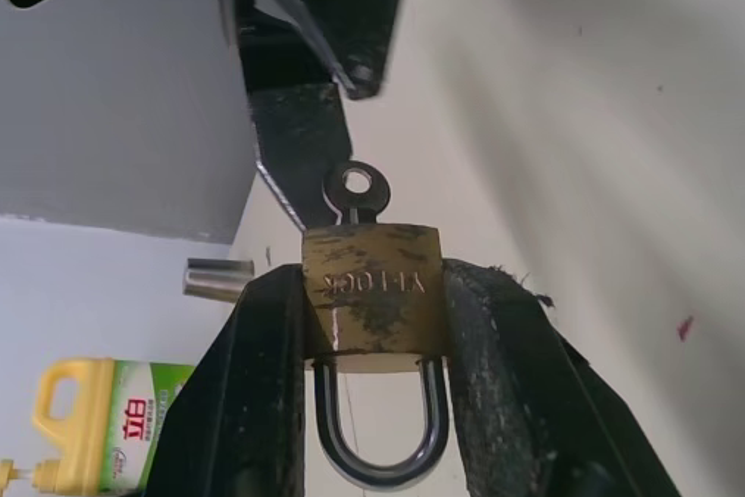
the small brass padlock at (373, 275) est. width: 2 cm
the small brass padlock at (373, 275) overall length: 6 cm
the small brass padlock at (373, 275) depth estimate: 9 cm
